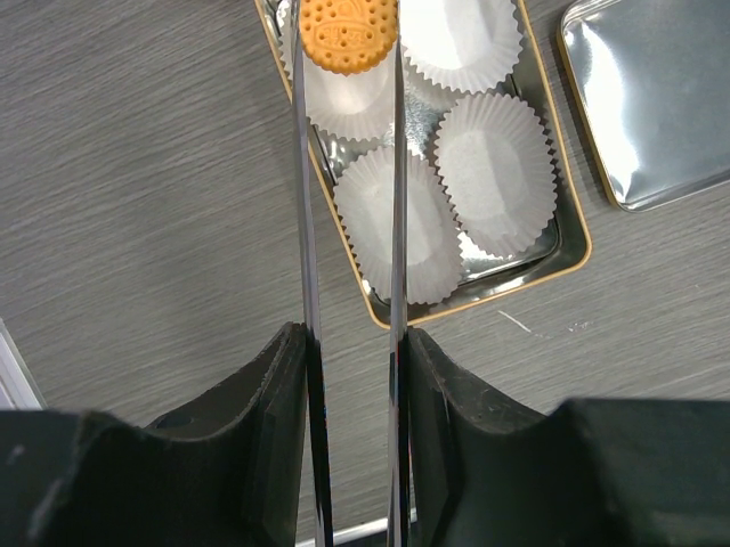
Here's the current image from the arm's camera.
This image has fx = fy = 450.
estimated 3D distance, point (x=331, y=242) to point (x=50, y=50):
20.2 cm
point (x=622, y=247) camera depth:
26.3 cm
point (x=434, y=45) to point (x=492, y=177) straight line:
7.5 cm
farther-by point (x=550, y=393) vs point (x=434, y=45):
5.3 cm
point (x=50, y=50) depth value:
26.3 cm
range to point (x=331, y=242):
27.3 cm
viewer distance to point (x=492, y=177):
24.6 cm
